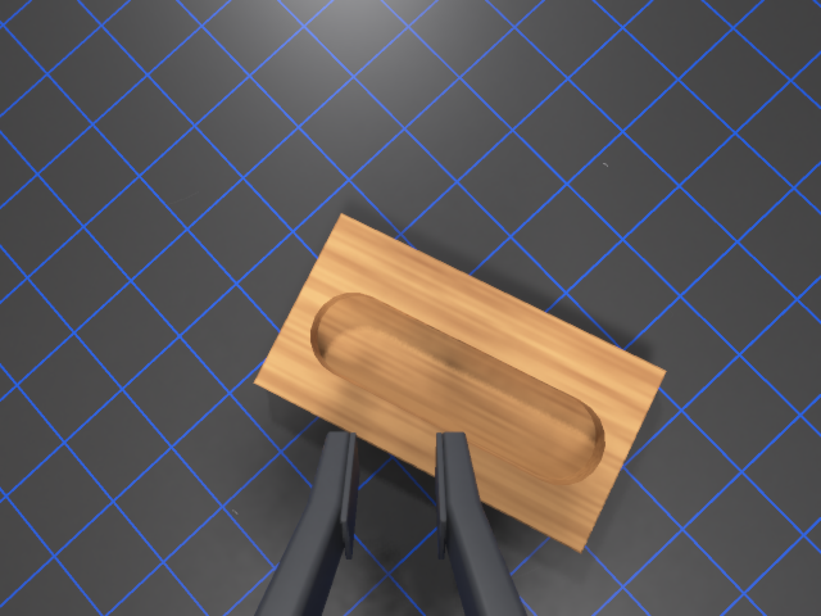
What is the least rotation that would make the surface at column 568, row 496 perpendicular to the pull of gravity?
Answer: 0 deg
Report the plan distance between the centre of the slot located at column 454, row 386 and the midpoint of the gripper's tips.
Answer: 21 millimetres
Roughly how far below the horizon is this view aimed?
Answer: 84 deg
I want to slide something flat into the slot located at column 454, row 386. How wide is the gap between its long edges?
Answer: 24 millimetres
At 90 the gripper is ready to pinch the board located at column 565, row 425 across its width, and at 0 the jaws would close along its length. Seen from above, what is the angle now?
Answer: 27 deg
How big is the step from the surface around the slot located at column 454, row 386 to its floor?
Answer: 9 millimetres
